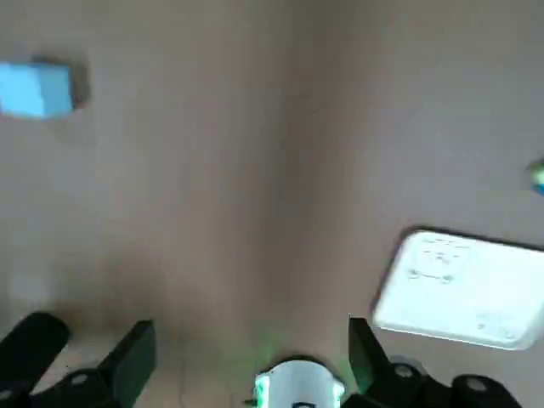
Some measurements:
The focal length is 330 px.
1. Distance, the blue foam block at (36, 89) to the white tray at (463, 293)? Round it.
0.72 m
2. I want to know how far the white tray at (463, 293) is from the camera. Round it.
0.57 m
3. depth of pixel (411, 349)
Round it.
0.64 m
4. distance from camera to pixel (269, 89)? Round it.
0.45 m
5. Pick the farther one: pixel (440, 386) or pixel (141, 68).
pixel (141, 68)
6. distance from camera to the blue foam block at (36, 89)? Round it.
0.41 m
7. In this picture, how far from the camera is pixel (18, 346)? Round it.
0.56 m
